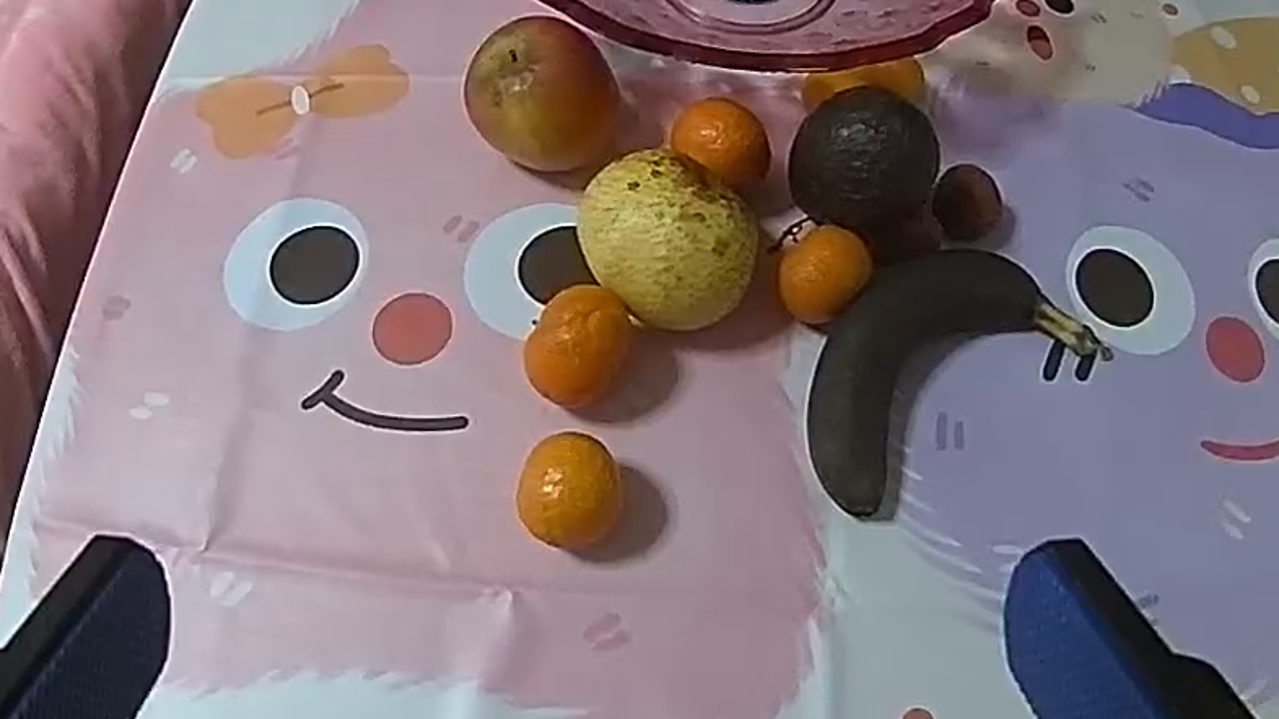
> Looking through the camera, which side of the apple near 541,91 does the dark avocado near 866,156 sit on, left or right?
Right.
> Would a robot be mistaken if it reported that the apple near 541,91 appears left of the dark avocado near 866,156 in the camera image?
No.
